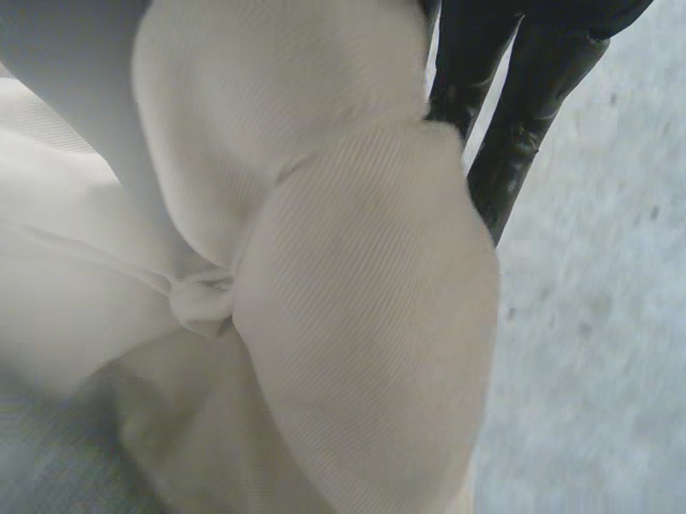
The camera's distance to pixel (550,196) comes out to 473 mm.
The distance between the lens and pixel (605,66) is 472 mm.
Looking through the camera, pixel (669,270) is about 433 mm away.
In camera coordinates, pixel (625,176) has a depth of 454 mm.
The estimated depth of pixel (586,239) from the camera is 458 mm.
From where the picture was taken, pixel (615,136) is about 461 mm away.
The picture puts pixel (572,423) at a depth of 441 mm.
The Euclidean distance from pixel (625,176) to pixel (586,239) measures 80 mm.
